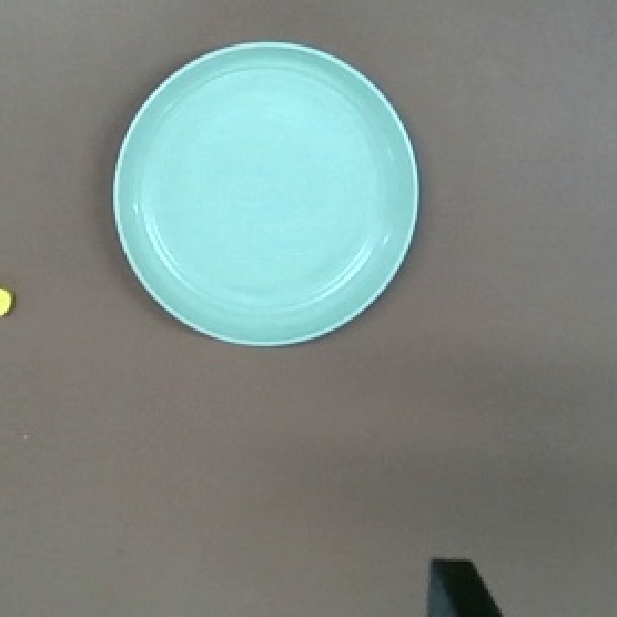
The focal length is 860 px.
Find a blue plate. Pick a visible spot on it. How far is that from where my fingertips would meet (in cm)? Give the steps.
Where the fingertips would meet: pixel (184, 578), depth ≈ 16.4 cm
Blue plate: pixel (267, 167), depth ≈ 57.5 cm
Forward = object depth − fingertip depth = 57.5 − 16.4 = 41.1 cm
Right of the fingertips ≈ 2.8 cm
Down from the fingertips ≈ -12.5 cm
Straight-line distance = √(forward² + right² + down²) = √(41.1² + 2.8² + (-12.5)²) = 43.0 cm
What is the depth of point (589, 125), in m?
0.582
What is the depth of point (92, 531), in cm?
62.4
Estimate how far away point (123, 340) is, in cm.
59.9
